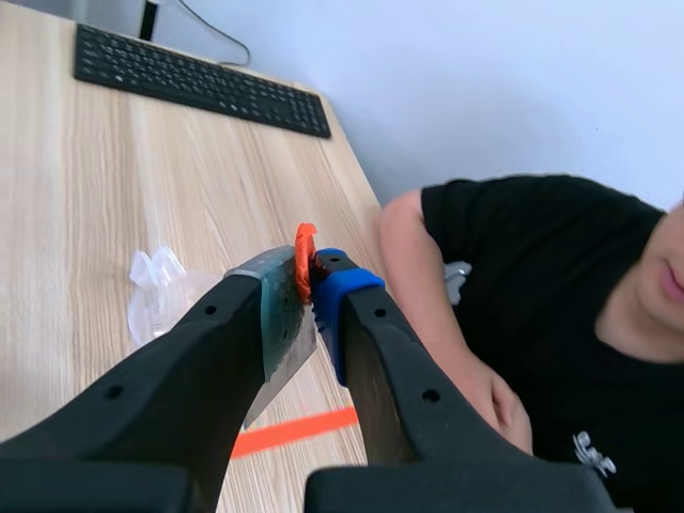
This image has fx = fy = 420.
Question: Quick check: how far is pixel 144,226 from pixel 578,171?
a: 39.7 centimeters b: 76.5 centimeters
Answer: b

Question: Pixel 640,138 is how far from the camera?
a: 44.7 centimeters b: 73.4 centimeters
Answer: b

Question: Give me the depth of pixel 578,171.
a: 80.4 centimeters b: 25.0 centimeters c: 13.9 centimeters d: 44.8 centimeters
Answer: a

